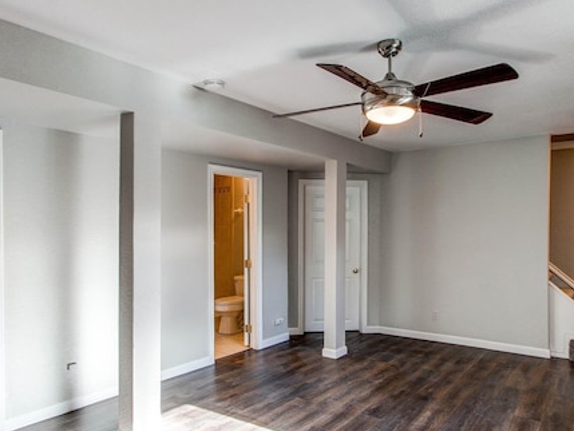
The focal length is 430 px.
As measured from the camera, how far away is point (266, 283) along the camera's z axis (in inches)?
208

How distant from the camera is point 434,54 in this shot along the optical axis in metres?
2.60

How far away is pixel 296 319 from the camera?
575cm

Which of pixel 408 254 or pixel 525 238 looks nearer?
pixel 525 238

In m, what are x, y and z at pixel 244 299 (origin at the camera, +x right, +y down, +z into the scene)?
(-0.54, 1.09, 5.60)

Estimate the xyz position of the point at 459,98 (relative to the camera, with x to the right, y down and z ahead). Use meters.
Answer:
(1.41, -0.95, 3.39)

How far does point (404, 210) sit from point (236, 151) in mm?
2584

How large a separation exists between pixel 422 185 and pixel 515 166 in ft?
3.84

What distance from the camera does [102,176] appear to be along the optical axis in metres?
3.84

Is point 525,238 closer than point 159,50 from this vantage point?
No

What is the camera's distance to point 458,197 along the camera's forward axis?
5292 millimetres

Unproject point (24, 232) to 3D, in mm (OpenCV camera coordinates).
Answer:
(-1941, 129, 3371)

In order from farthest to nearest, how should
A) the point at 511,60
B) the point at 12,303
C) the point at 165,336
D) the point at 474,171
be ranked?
the point at 474,171
the point at 165,336
the point at 12,303
the point at 511,60

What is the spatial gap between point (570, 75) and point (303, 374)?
3449 millimetres

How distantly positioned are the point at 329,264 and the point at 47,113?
3.07 meters

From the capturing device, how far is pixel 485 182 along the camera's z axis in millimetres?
5087

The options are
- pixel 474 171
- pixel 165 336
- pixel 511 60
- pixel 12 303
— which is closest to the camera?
pixel 511 60

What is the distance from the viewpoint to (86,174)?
147 inches

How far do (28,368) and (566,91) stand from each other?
4.64 meters

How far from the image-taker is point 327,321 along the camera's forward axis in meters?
4.85

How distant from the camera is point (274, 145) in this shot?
398 cm

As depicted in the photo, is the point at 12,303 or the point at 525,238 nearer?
the point at 12,303

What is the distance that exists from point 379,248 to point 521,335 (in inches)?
81.8
